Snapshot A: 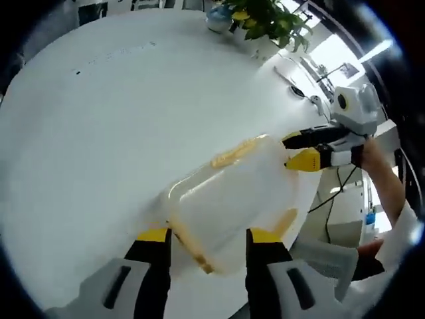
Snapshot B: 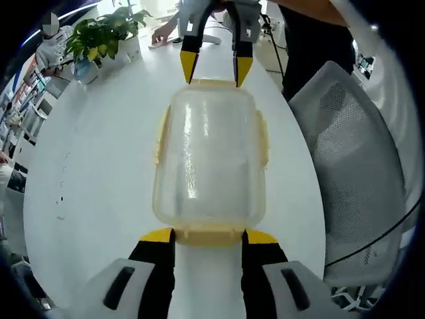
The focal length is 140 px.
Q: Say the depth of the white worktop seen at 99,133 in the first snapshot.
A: 0.157m
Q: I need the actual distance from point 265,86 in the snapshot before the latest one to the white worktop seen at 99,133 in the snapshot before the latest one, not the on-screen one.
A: 0.449m
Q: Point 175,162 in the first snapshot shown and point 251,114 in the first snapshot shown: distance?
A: 0.201m
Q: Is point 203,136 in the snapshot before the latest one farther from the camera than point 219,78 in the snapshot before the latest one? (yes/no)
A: No
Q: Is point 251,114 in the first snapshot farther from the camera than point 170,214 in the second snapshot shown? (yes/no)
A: Yes
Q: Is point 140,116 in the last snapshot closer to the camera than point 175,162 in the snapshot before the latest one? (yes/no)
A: No
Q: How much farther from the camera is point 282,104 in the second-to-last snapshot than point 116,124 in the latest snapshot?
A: 0.111m
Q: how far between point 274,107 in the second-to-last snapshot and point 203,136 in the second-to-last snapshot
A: 0.256m
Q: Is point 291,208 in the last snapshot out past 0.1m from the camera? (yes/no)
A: Yes
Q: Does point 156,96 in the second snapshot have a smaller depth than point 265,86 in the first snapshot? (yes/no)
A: Yes
